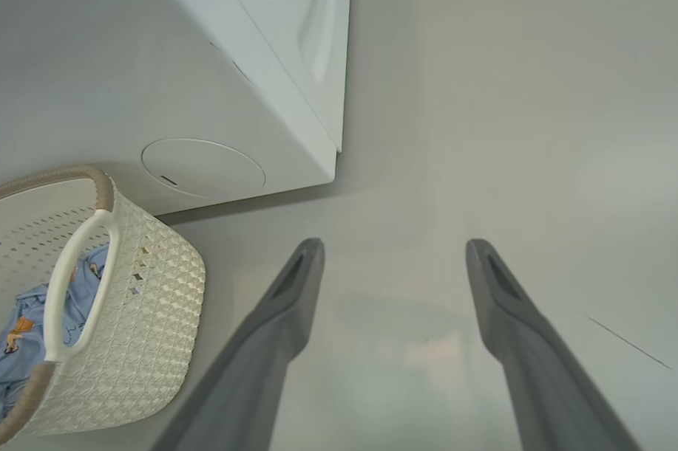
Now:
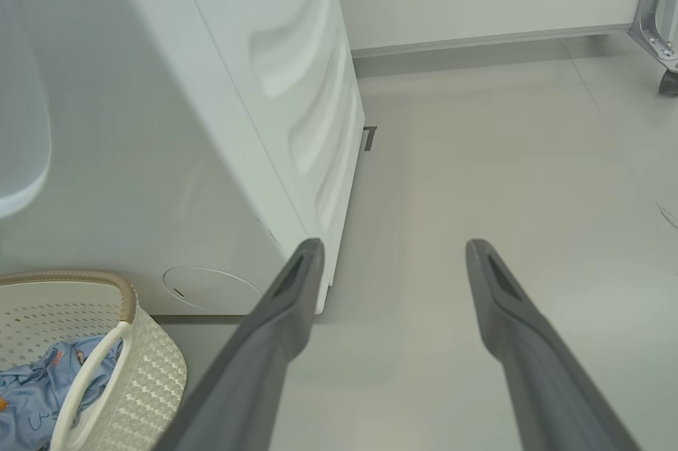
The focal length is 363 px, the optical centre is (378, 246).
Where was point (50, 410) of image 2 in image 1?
[76, 323]
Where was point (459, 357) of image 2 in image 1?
[500, 206]
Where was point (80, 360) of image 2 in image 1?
[94, 272]
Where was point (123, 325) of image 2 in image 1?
[101, 213]
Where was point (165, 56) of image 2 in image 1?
out of view
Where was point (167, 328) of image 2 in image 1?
[177, 227]
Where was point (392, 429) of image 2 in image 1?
[431, 292]
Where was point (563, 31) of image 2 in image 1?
out of view
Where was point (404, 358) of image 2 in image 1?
[435, 217]
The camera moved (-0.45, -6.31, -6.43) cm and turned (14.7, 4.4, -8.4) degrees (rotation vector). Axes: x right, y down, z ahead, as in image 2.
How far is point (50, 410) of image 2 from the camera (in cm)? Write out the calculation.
Match in image 1: (76, 323)
Lens distortion: too large to triangulate
Depth by eye ~ 42.0 cm
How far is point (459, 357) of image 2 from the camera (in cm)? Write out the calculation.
Match in image 1: (500, 206)
Lens distortion: small
Corrected for the turn = (500, 206) rotated by (-14.7, -4.4, 8.4) degrees = (468, 315)
Disparity in y = 315 - 357 = -42 px
Pixels from centre = 315 - 246 = 69 px
Depth = (focal length * move down - pixels from centre * move ahead) / disparity = (363 * (-6.31) - 69 * (-6.43)) / (-42) = (-2290.53 - (-443.67)) / (-42) = -1846.86 / (-42) = 44.0 cm
